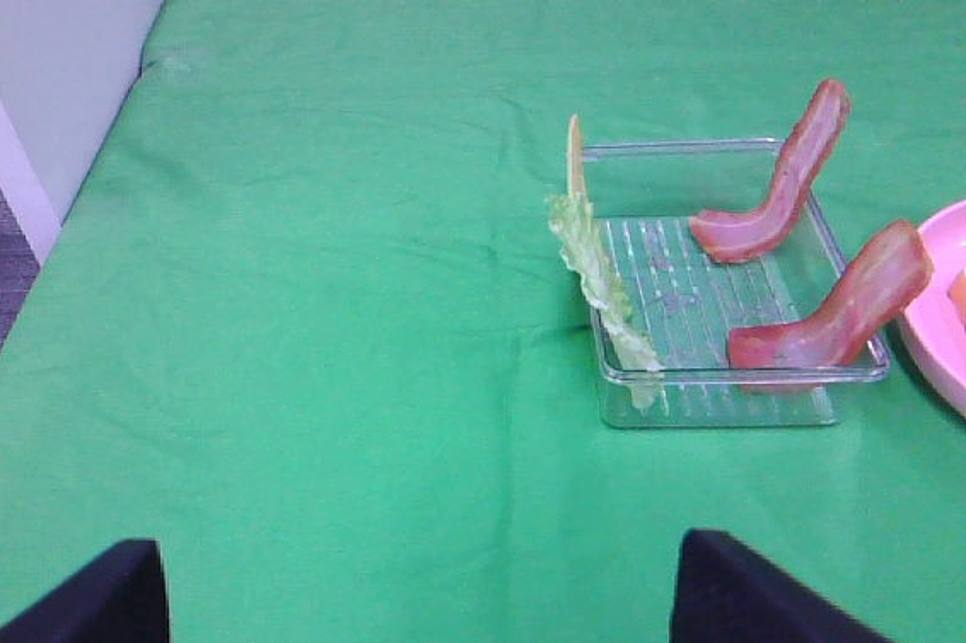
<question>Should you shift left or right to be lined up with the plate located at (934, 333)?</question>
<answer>To reach the plate, the hand has to go right.</answer>
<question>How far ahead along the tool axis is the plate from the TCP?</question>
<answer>The along-axis distance from the fingertips to the plate works out to 0.329 m.</answer>
